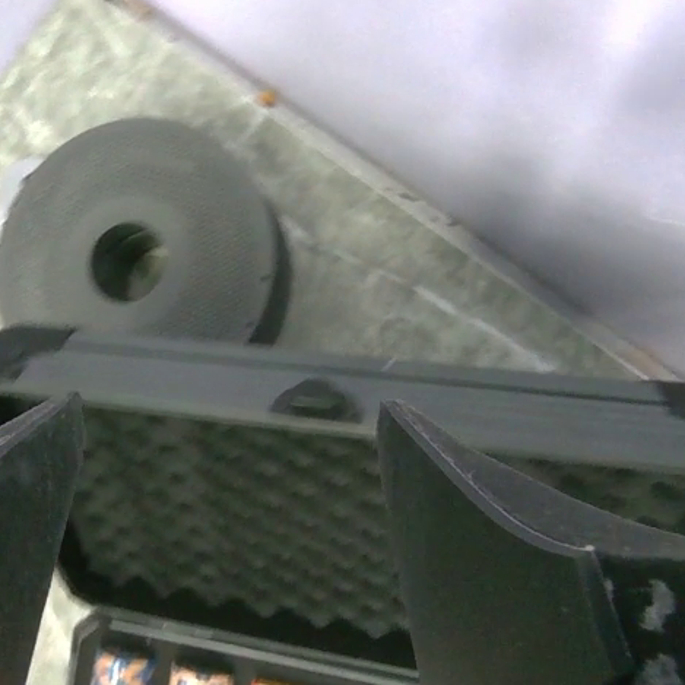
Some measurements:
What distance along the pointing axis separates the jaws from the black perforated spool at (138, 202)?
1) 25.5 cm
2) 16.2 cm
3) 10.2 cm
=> 1)
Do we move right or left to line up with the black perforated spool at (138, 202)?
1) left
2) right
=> 1)
